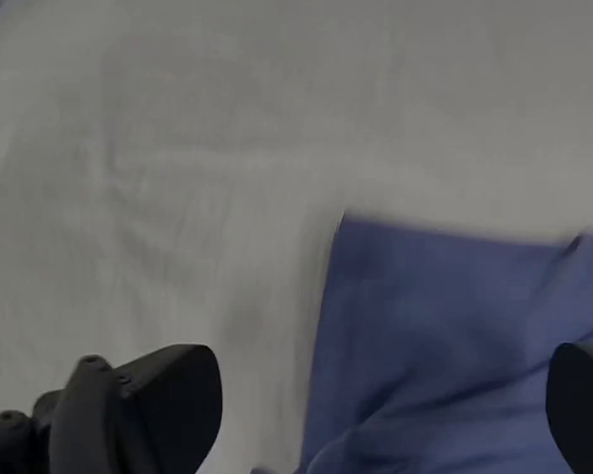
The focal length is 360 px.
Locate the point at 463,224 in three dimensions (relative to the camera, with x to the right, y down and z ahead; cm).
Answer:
(11.0, -0.6, 22.1)

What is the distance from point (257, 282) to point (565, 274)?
198 mm

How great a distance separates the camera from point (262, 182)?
0.248m

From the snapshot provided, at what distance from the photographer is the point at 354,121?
0.273 meters

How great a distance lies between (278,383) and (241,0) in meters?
0.437

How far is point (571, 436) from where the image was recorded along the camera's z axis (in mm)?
64

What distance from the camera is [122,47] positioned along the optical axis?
14.12 inches

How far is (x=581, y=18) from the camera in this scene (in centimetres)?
40.3

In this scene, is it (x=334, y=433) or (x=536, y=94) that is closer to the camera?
(x=334, y=433)

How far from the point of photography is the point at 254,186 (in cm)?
24.7

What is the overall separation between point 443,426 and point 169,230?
0.200 metres

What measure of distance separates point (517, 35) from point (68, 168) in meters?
0.523

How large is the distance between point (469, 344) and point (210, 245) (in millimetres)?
165

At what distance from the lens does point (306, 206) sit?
9.30 inches

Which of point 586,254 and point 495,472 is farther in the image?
point 586,254

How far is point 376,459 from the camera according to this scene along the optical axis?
158 millimetres

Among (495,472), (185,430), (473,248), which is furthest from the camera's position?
(473,248)

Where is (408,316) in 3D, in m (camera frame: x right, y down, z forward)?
(0.061, 0.046, 0.195)

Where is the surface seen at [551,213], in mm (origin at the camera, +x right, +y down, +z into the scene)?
(186, -12, 219)

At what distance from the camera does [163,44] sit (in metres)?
0.352

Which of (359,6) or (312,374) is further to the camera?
(359,6)

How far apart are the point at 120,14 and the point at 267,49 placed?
0.870 ft

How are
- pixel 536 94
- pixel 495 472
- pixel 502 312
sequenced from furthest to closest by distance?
pixel 536 94 → pixel 502 312 → pixel 495 472
